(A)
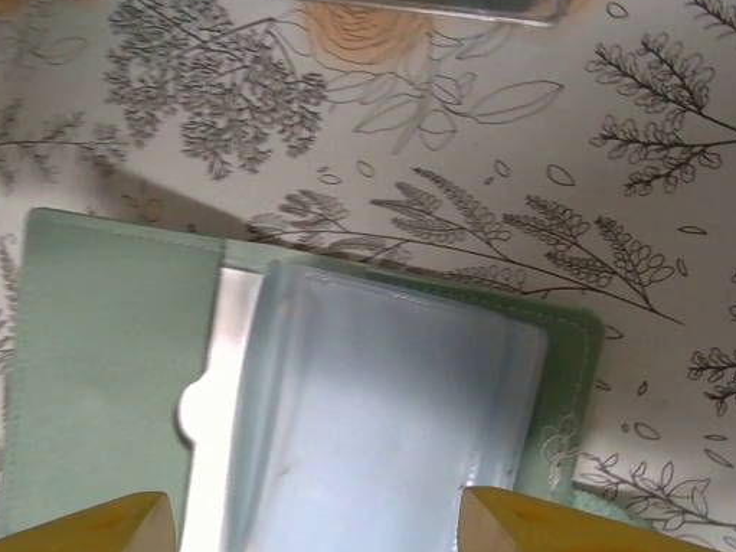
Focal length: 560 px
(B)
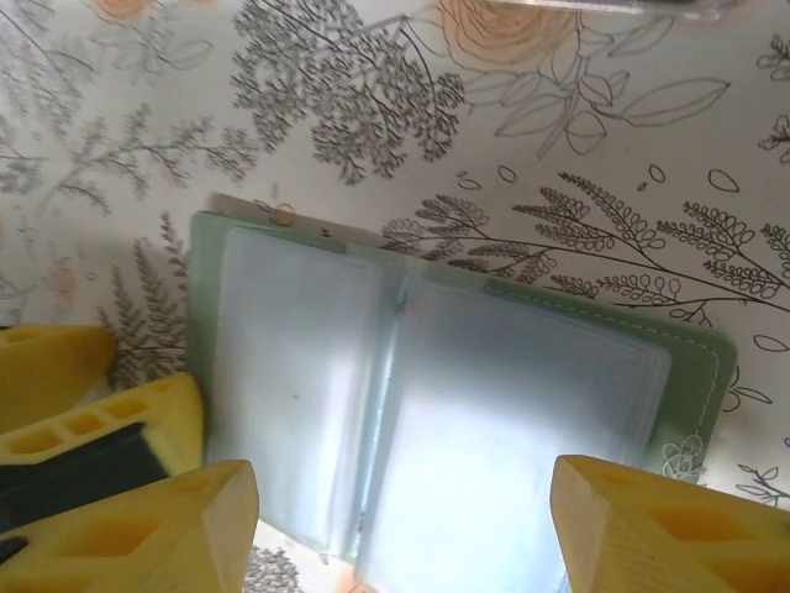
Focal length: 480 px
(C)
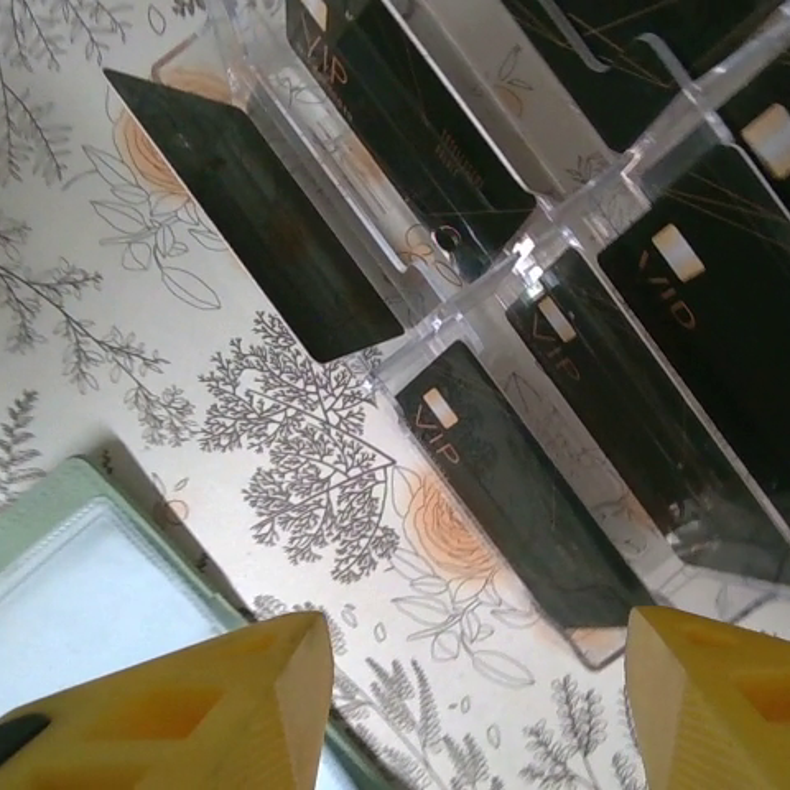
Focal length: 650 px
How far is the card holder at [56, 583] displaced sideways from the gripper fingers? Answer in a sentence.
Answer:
Lining my fingers up with the card holder at [56, 583] takes a sideways move of 12.6 cm to the left.
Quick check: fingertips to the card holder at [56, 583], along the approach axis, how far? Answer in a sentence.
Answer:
For the fingertips to be even with the card holder at [56, 583], the arm must advance 8.1 cm.
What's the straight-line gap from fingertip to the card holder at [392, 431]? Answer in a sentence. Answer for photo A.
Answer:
The Euclidean distance from the gripper fingertips to the card holder at [392, 431] is 5.7 cm.
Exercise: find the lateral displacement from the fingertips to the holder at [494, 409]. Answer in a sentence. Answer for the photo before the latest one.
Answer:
The lateral shift required before the jaws line up with the holder at [494, 409] is 2.5 cm to the right.
